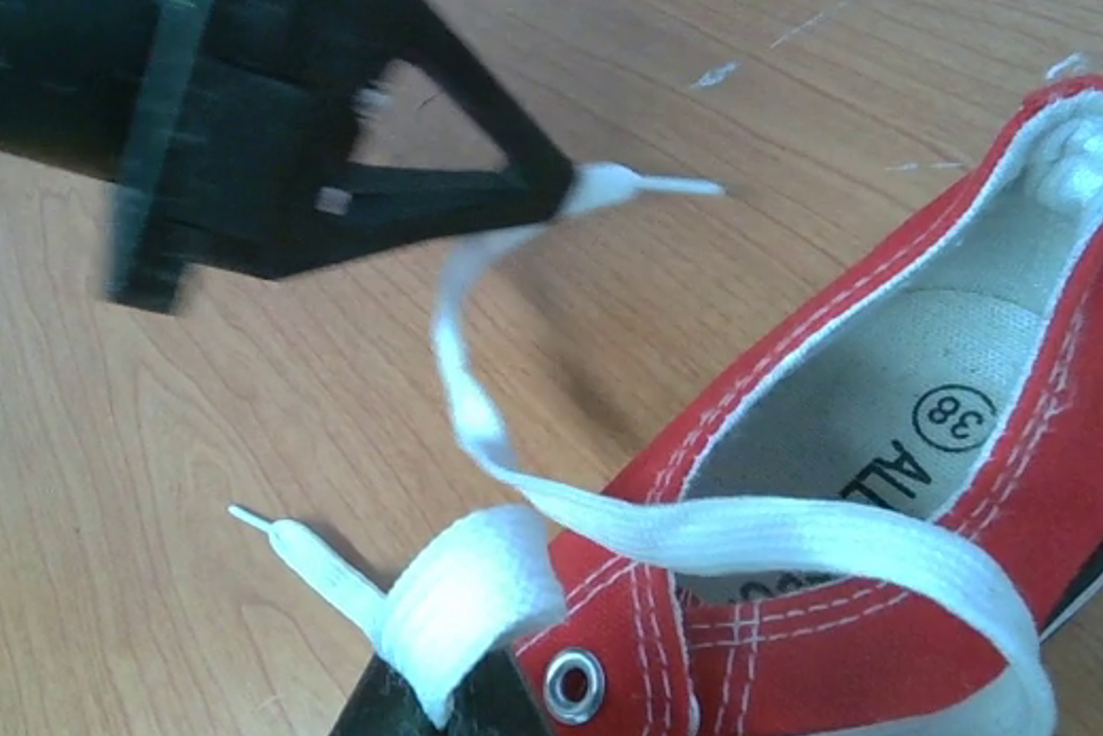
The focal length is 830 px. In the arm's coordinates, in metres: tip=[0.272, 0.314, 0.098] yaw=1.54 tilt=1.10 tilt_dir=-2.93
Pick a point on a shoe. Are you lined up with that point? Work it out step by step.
Shoe: at (934, 391)
Spot straight below the gripper: (438, 675)
Gap right in the image ≈ 0.067 m
Gap up in the image ≈ 0.052 m
Image right, in the arm's axes = (cos(yaw), sin(yaw)) = (cos(1.54), sin(1.54)) = (0.031, 1.000)
Image up, in the arm's axes = (-sin(yaw), cos(yaw)) = (-1.000, 0.031)
Move = gap right * image right + gap up * image up = 0.067 * (0.031, 1.000) + 0.052 * (-1.000, 0.031) = (-0.050, 0.069) m
New position = tip + move = (0.272, 0.314) + (-0.050, 0.069) = (0.222, 0.383) m
Distance to move = sqrt((-0.050)^2 + 0.069^2) = 0.085 m
Lined up (within 0.02 m)? 0.085 >= 0.02, so no
